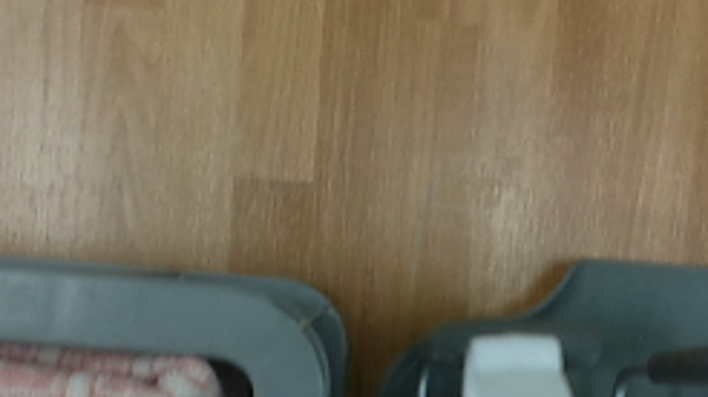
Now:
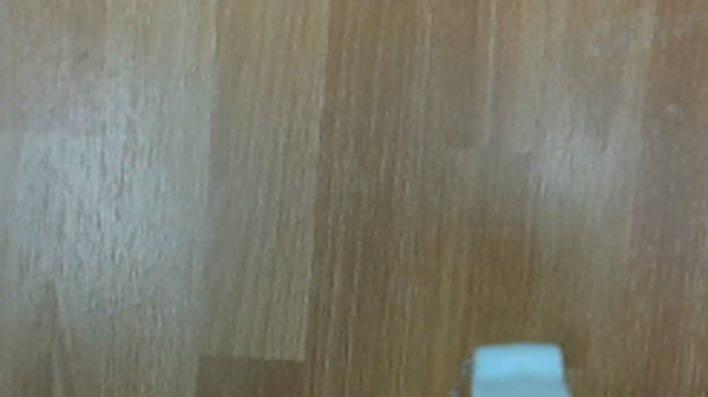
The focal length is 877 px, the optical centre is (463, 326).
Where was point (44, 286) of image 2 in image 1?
[118, 123]
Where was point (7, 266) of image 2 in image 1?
[88, 107]
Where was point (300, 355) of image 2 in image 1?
[310, 177]
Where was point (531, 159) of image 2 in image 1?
[478, 31]
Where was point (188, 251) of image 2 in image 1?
[225, 97]
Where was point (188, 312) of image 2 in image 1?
[226, 143]
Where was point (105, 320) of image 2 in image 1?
[163, 149]
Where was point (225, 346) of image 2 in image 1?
[254, 170]
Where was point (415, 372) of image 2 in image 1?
[395, 190]
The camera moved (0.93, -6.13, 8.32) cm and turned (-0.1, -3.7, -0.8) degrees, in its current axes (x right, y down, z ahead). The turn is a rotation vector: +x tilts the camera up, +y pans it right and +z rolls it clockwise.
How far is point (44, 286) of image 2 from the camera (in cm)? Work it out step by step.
Match in image 1: (118, 123)
Lens distortion: small
With the camera's turn undone = (118, 123) rotated by (0.1, 3.7, 0.8) degrees = (185, 122)
Parallax in y = 122 - 286 = -164 px
Pixels from centre = 122 - 326 = -204 px
Depth = (focal length * move down - pixels from centre * move ahead) / parallax = (877 * (-6.13) - (-204) * 8.32) / (-164) = (-5376.01 - (-1697.28)) / (-164) = -3678.73 / (-164) = 22.4 cm
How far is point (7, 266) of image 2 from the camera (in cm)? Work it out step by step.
Match in image 1: (88, 107)
Lens distortion: small
With the camera's turn undone = (88, 107) rotated by (0.1, 3.7, 0.8) degrees = (156, 106)
Parallax in y = 106 - 266 = -160 px
Pixels from centre = 106 - 326 = -220 px
Depth = (focal length * move down - pixels from centre * move ahead) / parallax = (877 * (-6.13) - (-220) * 8.32) / (-160) = (-5376.01 - (-1830.4)) / (-160) = -3545.61 / (-160) = 22.2 cm
